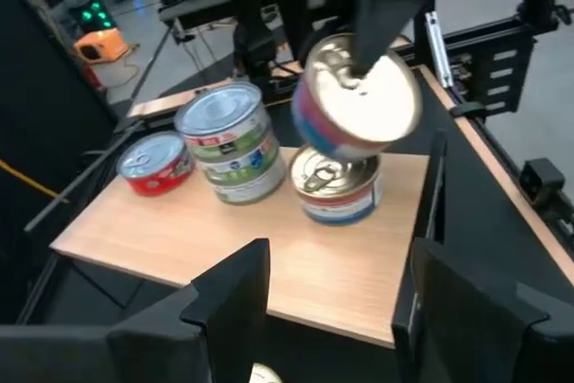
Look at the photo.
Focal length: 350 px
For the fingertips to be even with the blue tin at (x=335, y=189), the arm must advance 18.9cm.
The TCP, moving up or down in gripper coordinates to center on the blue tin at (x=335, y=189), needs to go 4.0cm down.
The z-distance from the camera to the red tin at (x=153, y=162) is 41.4cm.
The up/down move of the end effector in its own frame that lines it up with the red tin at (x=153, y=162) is 4.6cm down.
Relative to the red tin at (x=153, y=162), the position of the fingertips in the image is lower.
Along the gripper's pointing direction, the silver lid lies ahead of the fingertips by 15.9cm.
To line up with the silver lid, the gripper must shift right.
